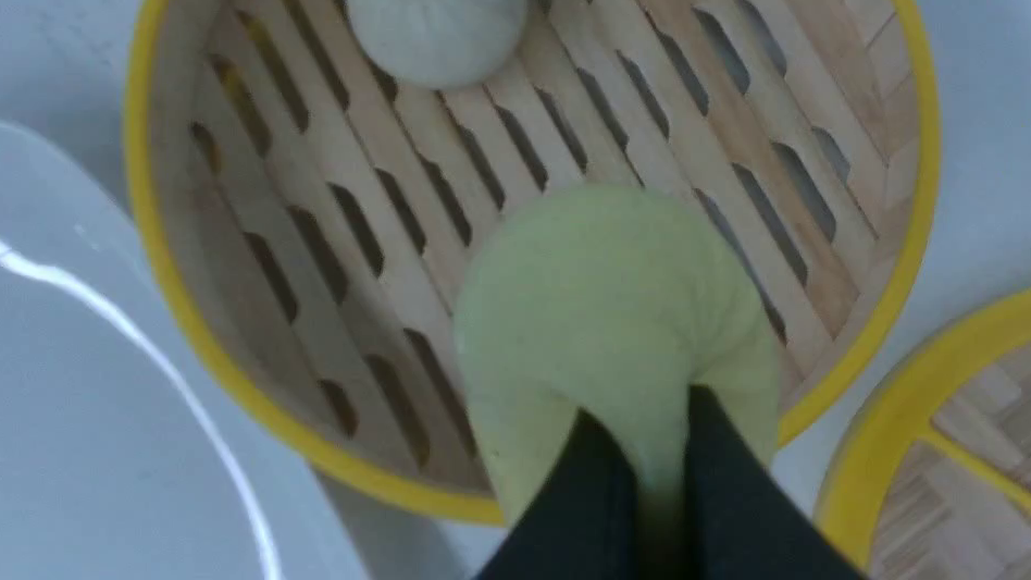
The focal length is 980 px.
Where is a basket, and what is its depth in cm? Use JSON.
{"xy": [719, 77], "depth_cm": 31.1}
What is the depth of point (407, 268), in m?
0.30
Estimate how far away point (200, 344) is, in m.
0.25
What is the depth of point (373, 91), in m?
0.31
